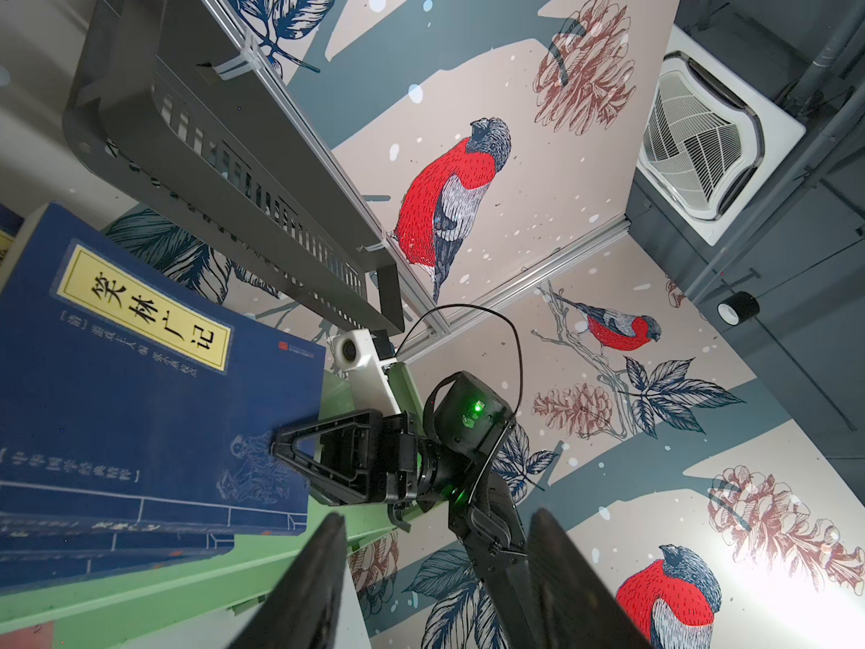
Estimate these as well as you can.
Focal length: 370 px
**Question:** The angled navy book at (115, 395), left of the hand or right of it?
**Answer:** Left!

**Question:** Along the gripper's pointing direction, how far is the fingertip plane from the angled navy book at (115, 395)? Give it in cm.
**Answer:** Approx. 7.5 cm.

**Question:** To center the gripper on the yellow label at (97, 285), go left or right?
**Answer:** left

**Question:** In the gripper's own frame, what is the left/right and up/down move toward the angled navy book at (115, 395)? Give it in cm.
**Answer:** In the end effector's frame, pointing the fingers straight at the angled navy book at (115, 395) calls for a shift of 15.1 cm left and 2.0 cm down.

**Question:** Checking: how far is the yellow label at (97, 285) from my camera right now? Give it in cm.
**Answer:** Approximately 18.0 cm.

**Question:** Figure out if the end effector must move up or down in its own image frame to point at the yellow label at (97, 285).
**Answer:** It has to go up to point at the yellow label at (97, 285).

